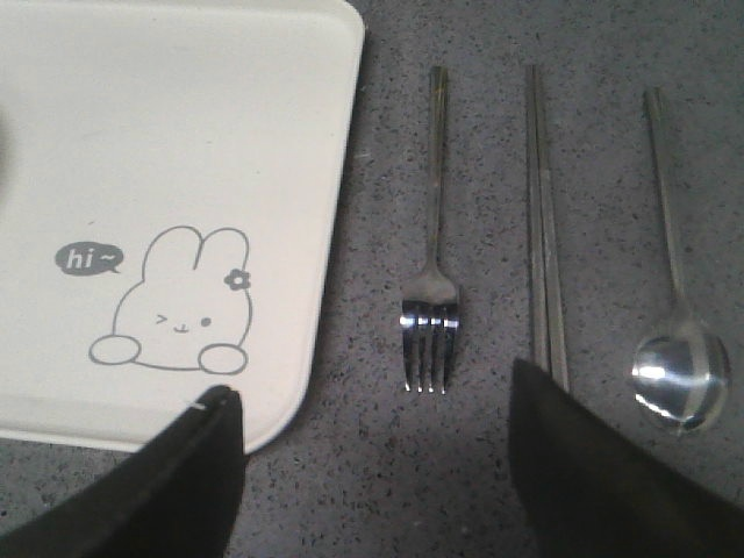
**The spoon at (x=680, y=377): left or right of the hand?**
right

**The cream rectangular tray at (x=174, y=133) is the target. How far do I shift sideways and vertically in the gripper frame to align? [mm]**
left 106 mm and up 30 mm

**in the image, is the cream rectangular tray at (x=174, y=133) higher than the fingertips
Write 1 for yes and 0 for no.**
1

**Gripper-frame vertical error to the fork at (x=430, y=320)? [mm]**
down 36 mm

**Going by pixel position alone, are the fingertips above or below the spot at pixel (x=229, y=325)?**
below

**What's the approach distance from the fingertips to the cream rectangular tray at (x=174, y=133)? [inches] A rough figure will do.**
8 in

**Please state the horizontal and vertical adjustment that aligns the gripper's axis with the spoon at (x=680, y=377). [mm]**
right 121 mm and down 52 mm

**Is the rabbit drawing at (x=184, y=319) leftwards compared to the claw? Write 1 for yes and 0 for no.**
1

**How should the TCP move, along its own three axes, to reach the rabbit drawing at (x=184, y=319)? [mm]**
left 84 mm, down 39 mm and forward 128 mm

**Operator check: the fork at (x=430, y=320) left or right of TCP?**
right

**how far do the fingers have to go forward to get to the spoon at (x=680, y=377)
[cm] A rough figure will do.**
10 cm

